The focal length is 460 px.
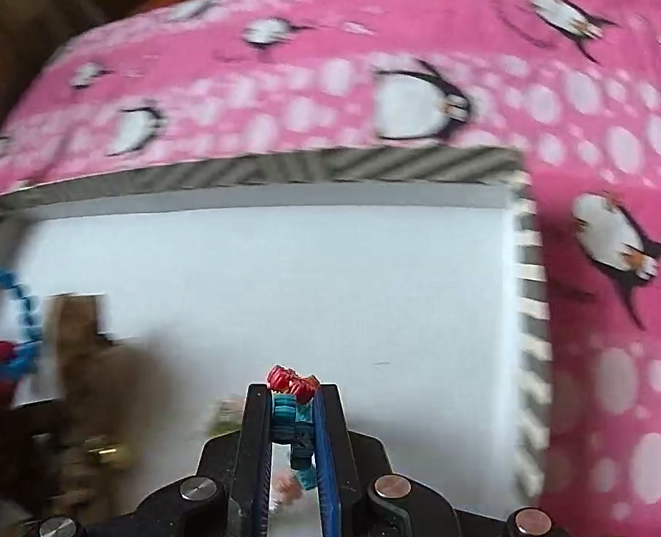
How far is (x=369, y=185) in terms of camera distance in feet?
0.633

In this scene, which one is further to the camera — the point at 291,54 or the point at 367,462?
the point at 291,54

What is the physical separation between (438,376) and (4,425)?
0.633 feet

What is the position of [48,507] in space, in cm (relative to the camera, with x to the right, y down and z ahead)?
(-12.0, 10.4, 15.0)

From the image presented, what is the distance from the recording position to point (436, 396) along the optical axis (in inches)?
6.17

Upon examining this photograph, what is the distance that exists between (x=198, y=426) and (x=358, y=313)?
0.080 meters

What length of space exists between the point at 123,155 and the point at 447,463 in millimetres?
271

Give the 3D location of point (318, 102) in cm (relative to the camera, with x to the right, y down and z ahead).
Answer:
(-0.5, -9.1, 23.8)

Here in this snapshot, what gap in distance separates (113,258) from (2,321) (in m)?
0.100

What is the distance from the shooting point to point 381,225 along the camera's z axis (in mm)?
198

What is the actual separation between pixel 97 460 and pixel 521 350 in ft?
0.562

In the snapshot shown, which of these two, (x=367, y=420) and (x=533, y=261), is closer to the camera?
(x=533, y=261)

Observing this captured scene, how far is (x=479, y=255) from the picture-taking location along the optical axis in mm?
179

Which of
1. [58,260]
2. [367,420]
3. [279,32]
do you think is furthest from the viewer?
[279,32]

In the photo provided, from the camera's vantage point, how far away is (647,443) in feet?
0.417

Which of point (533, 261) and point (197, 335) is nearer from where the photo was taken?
point (533, 261)

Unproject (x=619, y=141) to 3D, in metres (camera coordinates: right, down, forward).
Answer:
(0.140, -0.061, 0.181)

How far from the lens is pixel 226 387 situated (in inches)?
7.06

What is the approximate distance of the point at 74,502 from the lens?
142 mm

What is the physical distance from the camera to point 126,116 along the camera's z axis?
0.299 metres

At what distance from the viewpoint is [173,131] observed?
0.893 ft

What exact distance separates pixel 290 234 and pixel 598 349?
0.465 feet

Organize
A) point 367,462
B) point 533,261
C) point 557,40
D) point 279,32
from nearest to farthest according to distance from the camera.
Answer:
point 367,462 < point 533,261 < point 557,40 < point 279,32
